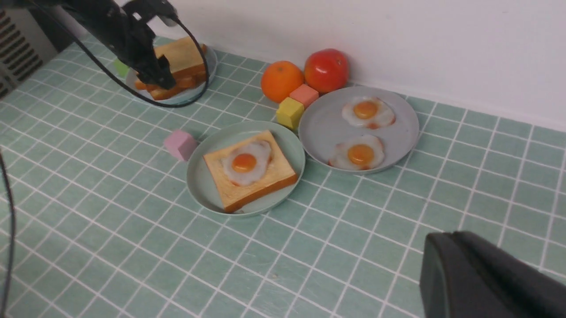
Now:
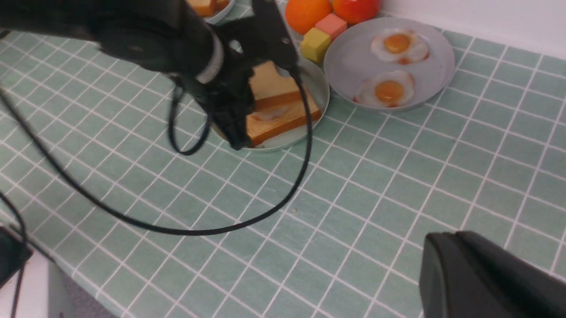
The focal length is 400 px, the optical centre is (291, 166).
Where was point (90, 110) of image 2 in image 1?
[71, 180]
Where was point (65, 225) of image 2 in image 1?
[41, 300]
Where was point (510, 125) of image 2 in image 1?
[475, 184]
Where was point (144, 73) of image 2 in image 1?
[125, 143]
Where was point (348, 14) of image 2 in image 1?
[319, 84]
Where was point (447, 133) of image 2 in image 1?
[418, 193]
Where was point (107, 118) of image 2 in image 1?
[88, 188]
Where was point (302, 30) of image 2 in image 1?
[277, 99]
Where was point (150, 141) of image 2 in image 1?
[129, 210]
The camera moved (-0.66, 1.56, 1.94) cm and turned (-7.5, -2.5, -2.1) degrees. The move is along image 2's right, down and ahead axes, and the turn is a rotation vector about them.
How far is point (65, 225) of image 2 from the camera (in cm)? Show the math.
Match in image 1: (41, 300)
Lens distortion: small
With the camera's turn undone = (41, 300) rotated by (7.5, 2.5, 2.1) degrees = (69, 233)
Disparity in y = 233 - 225 = 8 px, too small to triangulate
Depth ≈ 57.0 cm
